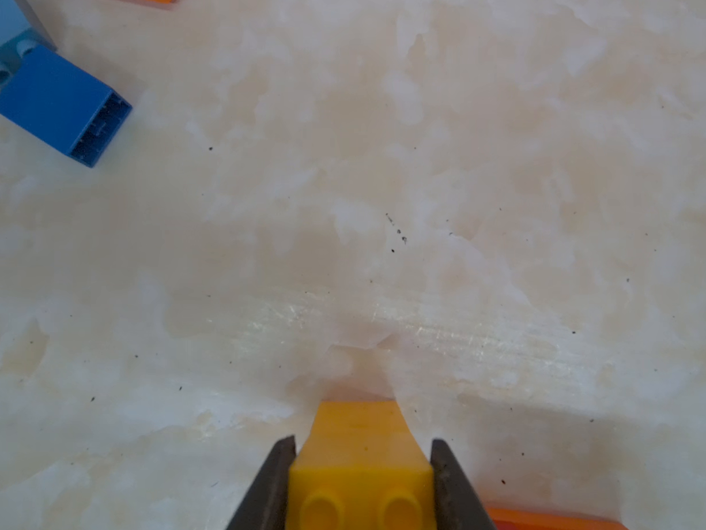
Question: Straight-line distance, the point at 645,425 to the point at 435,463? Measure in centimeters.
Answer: Approximately 12.9 centimeters.

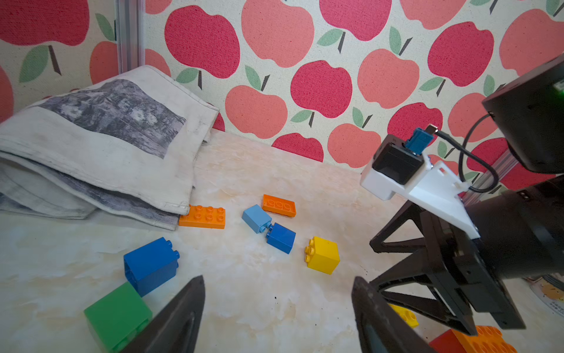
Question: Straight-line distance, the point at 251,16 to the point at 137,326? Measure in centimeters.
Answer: Approximately 57.7 centimeters.

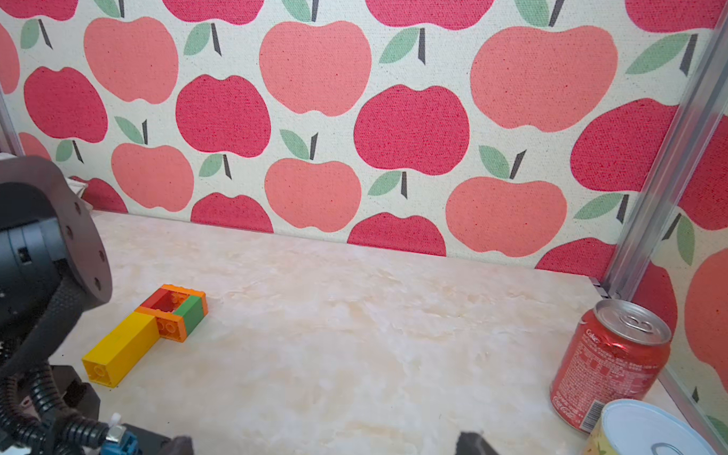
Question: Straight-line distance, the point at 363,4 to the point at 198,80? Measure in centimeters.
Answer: Approximately 29.5 centimeters.

